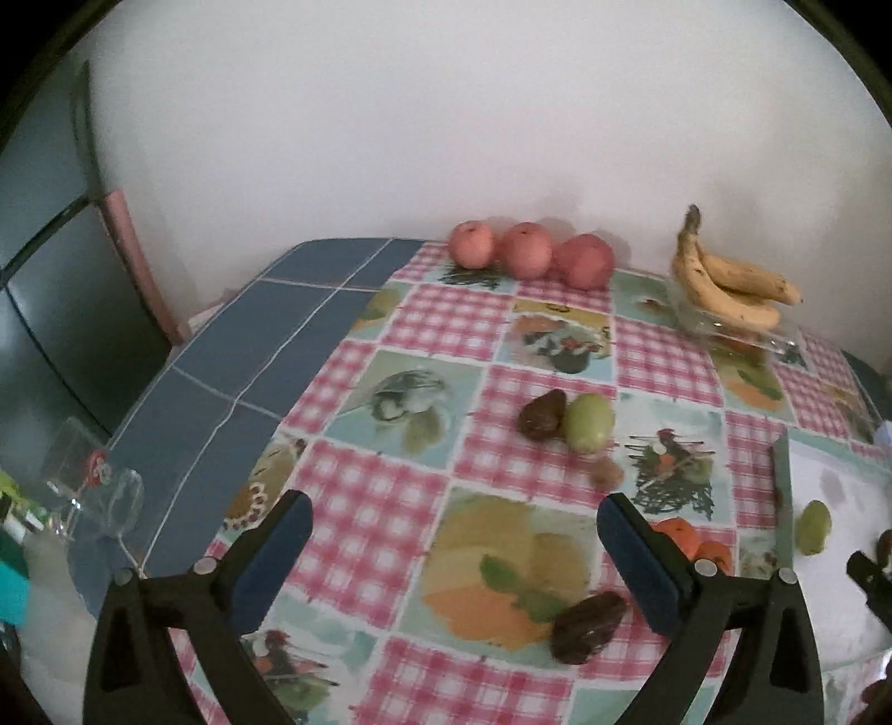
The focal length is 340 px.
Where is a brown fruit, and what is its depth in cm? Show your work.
Position in the image: (540, 419)
Endpoints: (521, 408), (563, 419)
Size in pixels = √((563 − 521)² + (419 − 408)²) = 43 px
Actual size ≈ 3.4 cm
Distance from the camera = focal length × actual size / size in pixels = 340 × 3.4 / 43 = 26.9 cm
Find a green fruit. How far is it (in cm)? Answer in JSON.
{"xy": [586, 419], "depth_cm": 24.7}
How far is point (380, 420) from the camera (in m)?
0.301
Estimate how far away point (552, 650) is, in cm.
15.6
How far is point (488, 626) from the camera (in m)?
0.184
